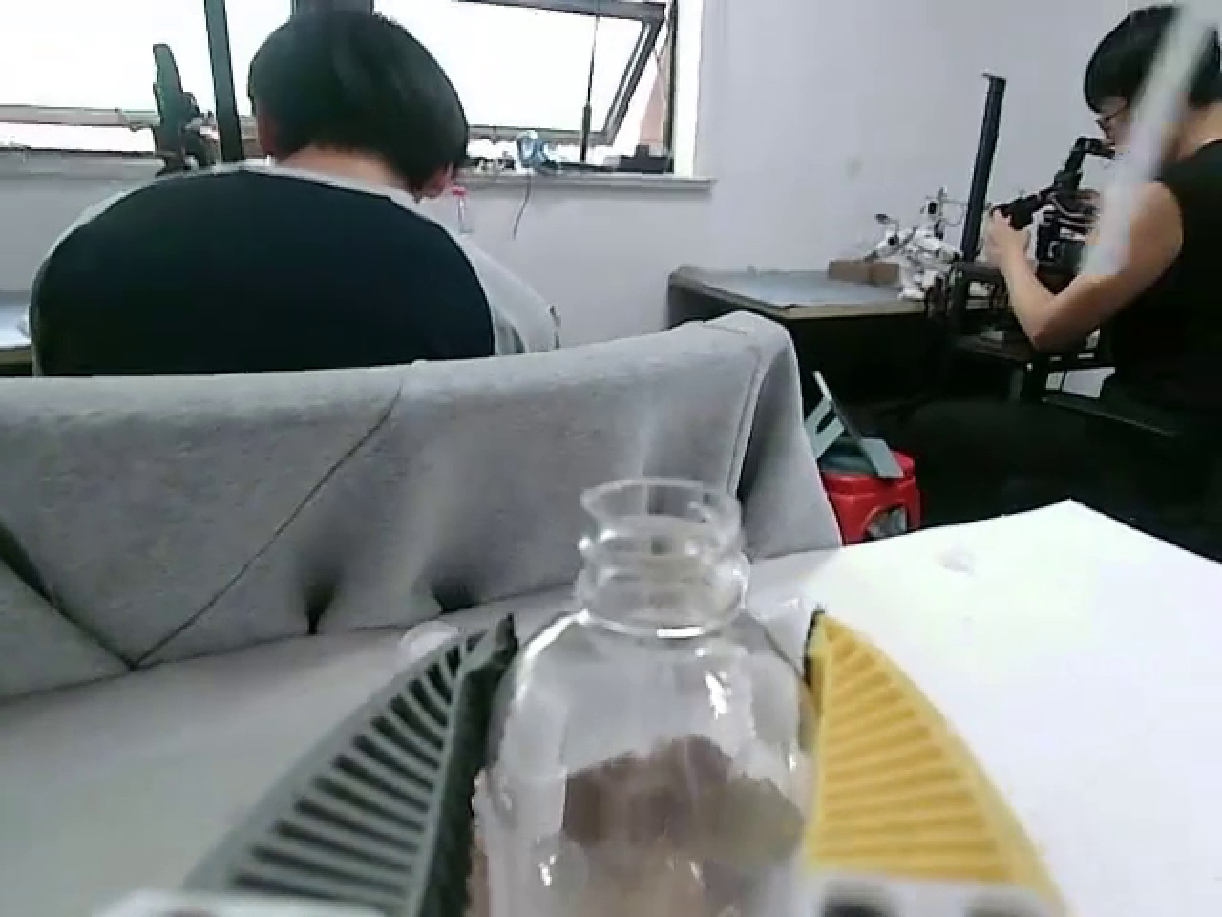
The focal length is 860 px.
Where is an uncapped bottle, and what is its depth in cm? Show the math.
Location: (650, 767)
Endpoints: (499, 697), (804, 697)
Size in the image = 804 - 499 = 305 px
Real size ≈ 3.8 cm
Distance = focal length · real size / size in the image = 860 · 3.8 / 305 = 10.7 cm
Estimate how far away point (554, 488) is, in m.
0.43
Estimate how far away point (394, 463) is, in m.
0.37
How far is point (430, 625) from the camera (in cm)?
46.9
